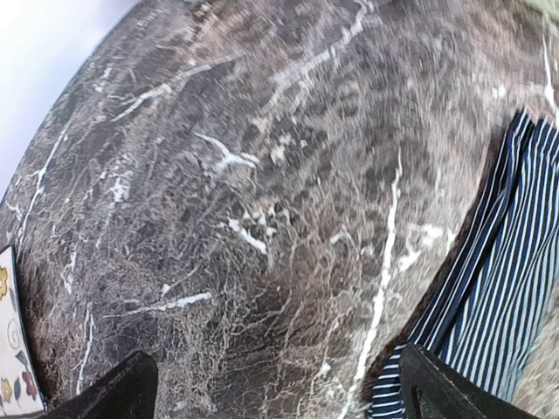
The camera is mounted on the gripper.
Operator: Which way must you shift to be aligned with the navy striped underwear: left or right?
Robot: right
Operator: How far forward until the jaws are level with the navy striped underwear?
Robot: 5.2cm
